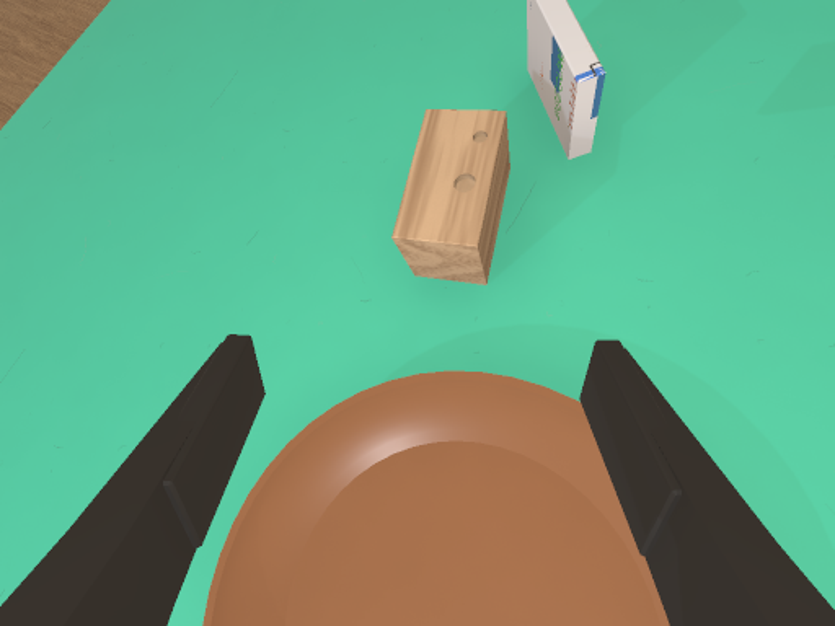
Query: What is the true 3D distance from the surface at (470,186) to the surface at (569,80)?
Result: 6 cm.
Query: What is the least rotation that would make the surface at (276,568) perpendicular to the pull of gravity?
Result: 28 deg.
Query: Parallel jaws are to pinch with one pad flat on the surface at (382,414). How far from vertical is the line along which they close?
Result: 34 deg.
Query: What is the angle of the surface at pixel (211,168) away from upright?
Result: 90 deg.
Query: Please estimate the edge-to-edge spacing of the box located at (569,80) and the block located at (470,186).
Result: 3 cm.
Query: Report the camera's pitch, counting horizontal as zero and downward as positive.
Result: 67 deg.
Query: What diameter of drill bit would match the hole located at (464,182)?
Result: 1 cm.
